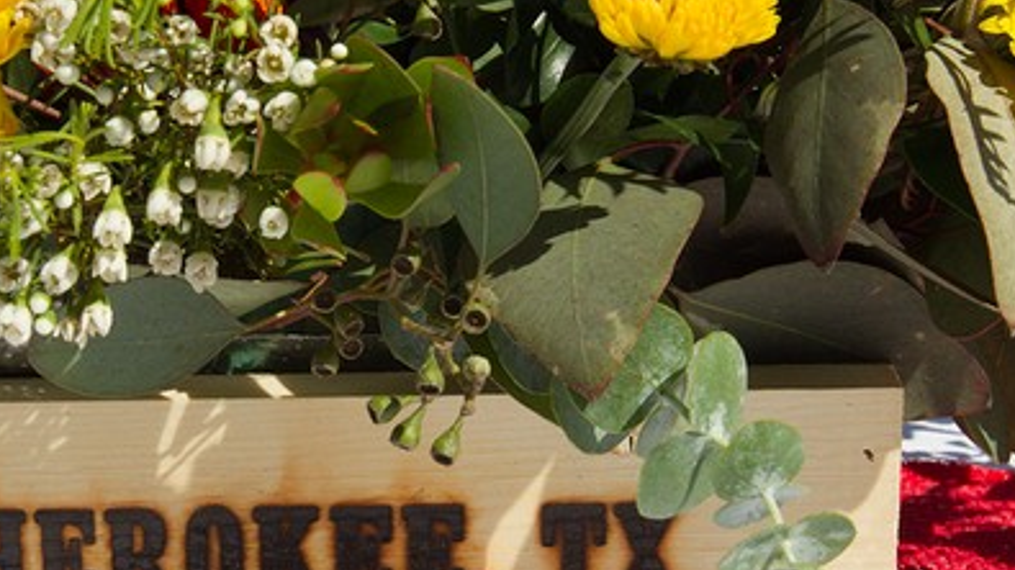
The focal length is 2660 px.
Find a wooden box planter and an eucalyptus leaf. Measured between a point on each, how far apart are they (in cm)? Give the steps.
Wooden box planter: at (253, 563), depth ≈ 69.8 cm
Eucalyptus leaf: at (844, 329), depth ≈ 70.0 cm
Offset across the image ≈ 16.7 cm
Depth offset = 70.0 - 69.8 = 0.2 cm
Straight-line distance = √(offset across the image² + depth offset²) = √(16.7² + 0.2²) = 16.7 cm
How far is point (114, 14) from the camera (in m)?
0.602
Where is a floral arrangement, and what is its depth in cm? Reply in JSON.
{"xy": [332, 6], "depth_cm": 65.2}
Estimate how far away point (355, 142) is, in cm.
61.8
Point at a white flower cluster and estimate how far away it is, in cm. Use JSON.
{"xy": [127, 163], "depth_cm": 61.3}
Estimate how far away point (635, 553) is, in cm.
69.9
